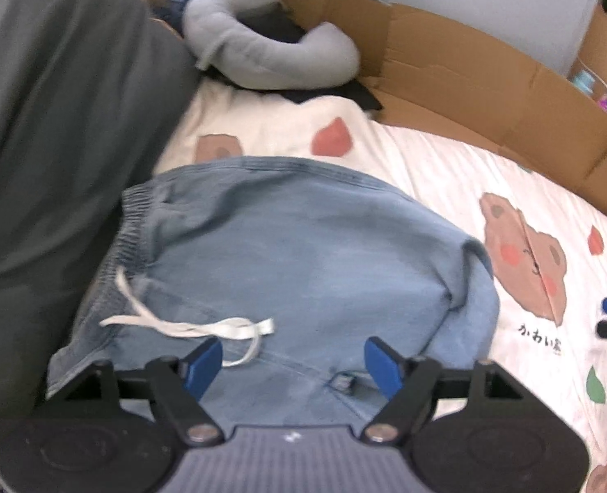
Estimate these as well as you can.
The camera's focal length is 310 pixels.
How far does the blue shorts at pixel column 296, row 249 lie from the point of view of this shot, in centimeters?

approximately 34.8 cm

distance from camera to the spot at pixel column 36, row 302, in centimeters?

approximately 28.2 cm

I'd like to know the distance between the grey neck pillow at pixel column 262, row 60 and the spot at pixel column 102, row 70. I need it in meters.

approximately 0.206 m

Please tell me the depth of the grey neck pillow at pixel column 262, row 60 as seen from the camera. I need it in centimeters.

approximately 36.3 cm

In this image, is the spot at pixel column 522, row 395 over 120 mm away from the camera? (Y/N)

N

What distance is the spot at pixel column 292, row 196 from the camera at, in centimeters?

approximately 38.4 cm

